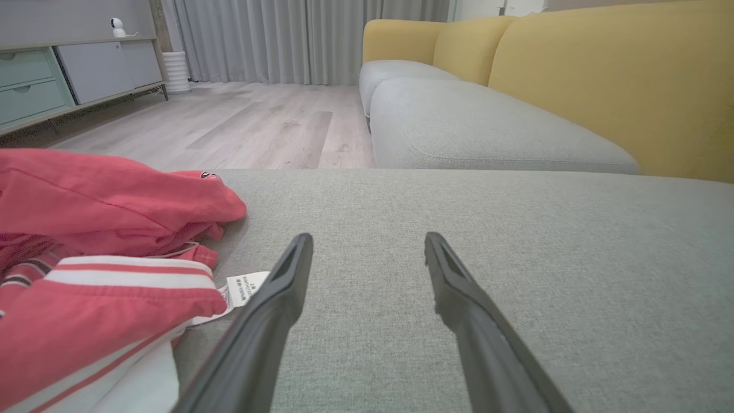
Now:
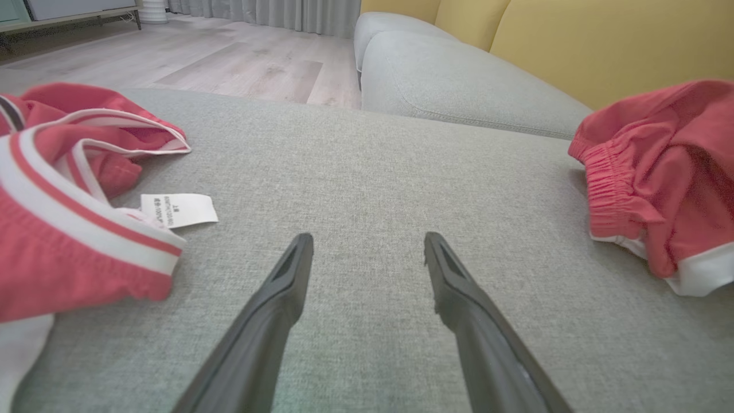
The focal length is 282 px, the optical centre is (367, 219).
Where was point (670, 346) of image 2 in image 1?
[665, 366]
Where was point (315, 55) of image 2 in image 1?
[324, 106]
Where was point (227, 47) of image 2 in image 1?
[246, 108]
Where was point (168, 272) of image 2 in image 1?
hidden
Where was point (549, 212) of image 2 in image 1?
[552, 254]
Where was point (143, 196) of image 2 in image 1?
[228, 279]
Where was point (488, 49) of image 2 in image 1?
[486, 83]
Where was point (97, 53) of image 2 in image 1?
[132, 126]
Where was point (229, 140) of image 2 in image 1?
[278, 218]
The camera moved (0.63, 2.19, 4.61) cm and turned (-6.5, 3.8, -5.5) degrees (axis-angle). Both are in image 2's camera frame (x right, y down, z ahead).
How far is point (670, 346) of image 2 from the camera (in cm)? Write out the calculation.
Same point in image 1: (665, 366)
Lens distortion: too large to triangulate
Depth ≈ 13.6 cm
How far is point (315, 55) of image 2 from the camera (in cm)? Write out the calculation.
Same point in image 1: (324, 106)
Lens distortion: small
Corrected for the turn = (324, 106) rotated by (6.5, -3.8, 5.5) degrees = (315, 60)
Parallax in y = 60 - 55 = 5 px, too small to triangulate
Depth ≈ 219.0 cm
